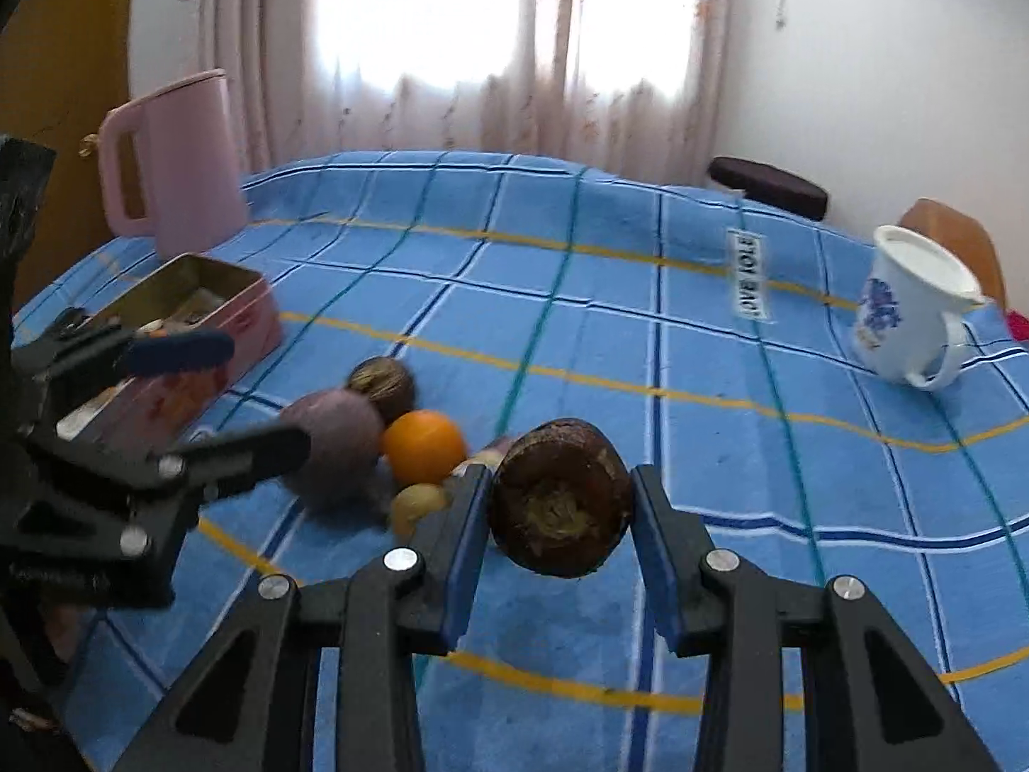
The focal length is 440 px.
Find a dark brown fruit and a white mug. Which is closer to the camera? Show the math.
Dark brown fruit: pixel (561, 488), depth ≈ 10.5 cm
White mug: pixel (920, 290), depth ≈ 21.6 cm
Compare the depths: 10.5 < 21.6
Closer: dark brown fruit
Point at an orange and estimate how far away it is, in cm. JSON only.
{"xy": [424, 446], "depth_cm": 16.4}
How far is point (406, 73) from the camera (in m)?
1.003
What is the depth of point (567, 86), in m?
1.352
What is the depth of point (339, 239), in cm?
37.9
